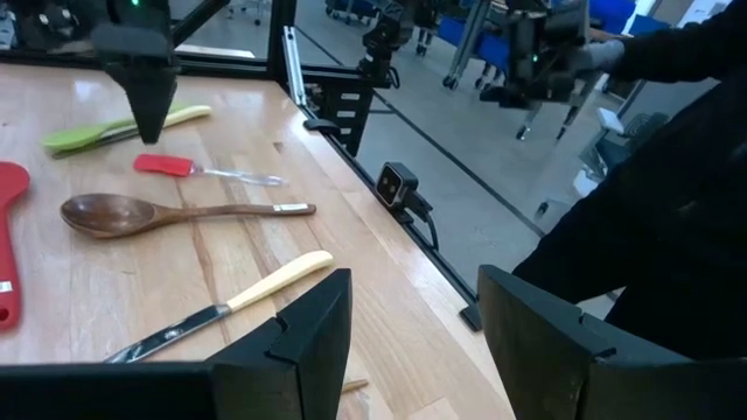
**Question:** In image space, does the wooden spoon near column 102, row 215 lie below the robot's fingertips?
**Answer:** No

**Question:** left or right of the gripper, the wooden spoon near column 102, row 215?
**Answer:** Left

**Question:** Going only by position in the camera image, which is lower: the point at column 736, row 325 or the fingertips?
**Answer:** The point at column 736, row 325

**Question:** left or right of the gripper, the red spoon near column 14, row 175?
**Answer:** Left

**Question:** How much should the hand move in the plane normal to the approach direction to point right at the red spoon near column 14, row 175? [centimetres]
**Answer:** 35.0 cm left / 3.0 cm down

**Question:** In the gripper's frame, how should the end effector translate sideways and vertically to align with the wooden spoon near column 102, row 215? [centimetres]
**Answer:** 25.5 cm left / 5.9 cm down

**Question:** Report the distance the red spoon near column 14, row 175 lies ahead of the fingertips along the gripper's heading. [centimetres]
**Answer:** About 24.3 cm

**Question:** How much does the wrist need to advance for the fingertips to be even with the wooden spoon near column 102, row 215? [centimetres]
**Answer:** About 21.5 cm

